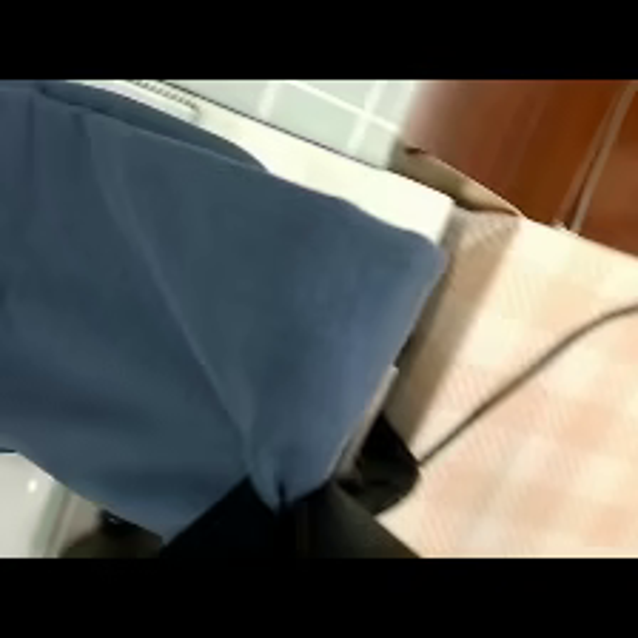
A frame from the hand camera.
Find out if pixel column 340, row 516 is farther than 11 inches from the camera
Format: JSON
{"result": false}

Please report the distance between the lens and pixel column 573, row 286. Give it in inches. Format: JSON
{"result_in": 17.3}

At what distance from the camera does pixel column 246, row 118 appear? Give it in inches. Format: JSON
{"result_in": 13.8}

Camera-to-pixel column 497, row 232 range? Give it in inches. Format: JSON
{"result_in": 16.2}

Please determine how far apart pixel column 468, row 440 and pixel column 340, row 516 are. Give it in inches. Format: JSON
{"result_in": 13.0}

